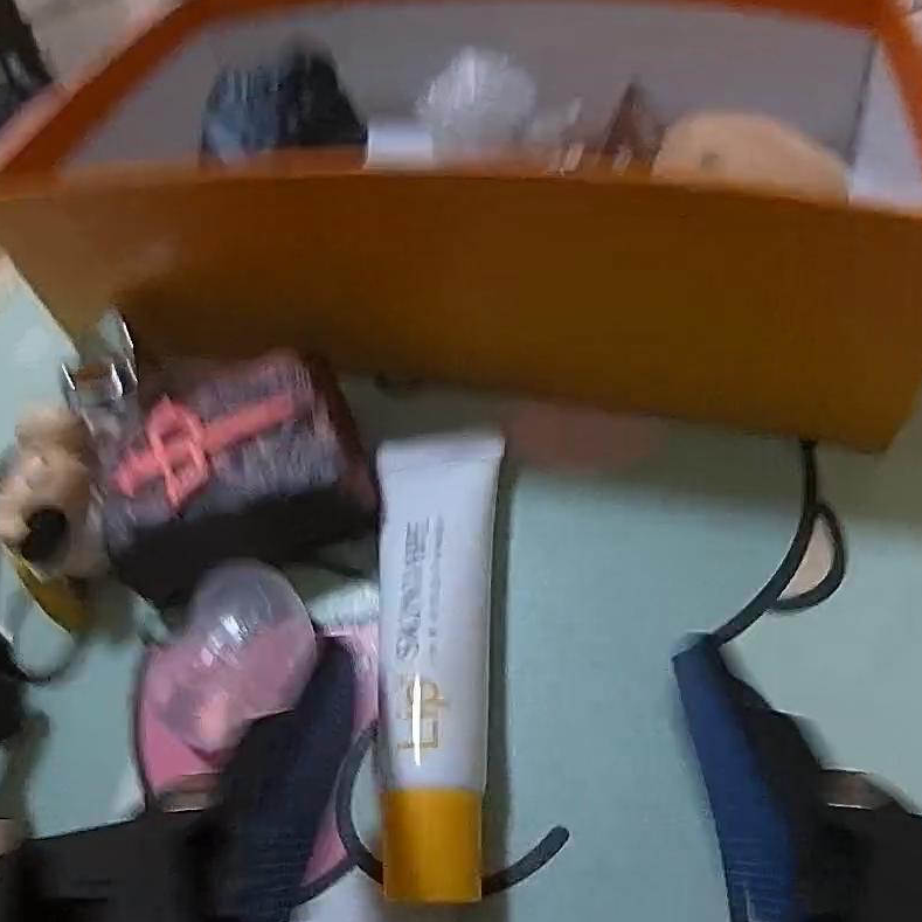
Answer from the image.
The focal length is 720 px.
Who is nearer to the camera, the lip tube or the orange box at 697,296? Reply in plain English.
Closer: the orange box
would the lip tube be more than 0.03 metres across
(Y/N)
N
Report the point-to-point distance between the orange box at 697,296 and the lip tube at 437,480. Give it in m. Reply in plain English.
It comes to 0.063 metres.
